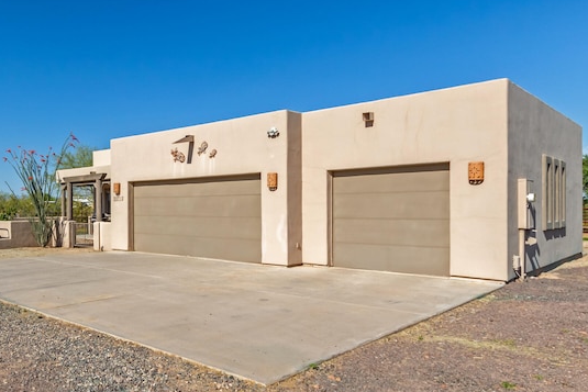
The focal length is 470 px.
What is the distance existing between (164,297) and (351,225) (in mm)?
4910

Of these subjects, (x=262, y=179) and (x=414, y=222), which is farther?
(x=262, y=179)

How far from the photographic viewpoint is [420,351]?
503 centimetres

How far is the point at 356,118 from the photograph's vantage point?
35.9ft

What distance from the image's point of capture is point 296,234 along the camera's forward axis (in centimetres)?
1187

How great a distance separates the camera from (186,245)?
14571mm

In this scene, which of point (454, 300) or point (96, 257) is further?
point (96, 257)

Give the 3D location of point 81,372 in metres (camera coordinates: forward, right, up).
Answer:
(4.50, -1.96, -1.64)

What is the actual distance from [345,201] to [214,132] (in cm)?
443

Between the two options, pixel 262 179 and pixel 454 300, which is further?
pixel 262 179

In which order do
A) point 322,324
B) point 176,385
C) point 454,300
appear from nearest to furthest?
1. point 176,385
2. point 322,324
3. point 454,300

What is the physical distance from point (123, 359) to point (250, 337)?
1.39m

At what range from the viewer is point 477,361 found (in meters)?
4.68

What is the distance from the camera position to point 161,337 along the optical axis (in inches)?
220

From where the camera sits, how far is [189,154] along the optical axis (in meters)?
14.2

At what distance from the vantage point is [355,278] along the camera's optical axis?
32.4ft

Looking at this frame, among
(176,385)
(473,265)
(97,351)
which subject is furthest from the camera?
(473,265)

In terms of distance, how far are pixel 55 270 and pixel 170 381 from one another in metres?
8.50

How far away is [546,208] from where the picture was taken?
1097cm

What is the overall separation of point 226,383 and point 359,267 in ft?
23.8

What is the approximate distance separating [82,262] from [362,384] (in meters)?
10.9

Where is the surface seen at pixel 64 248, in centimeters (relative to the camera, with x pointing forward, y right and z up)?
(1779, -843, -193)

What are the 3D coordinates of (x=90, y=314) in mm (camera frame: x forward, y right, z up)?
(6805, -2852, -1665)
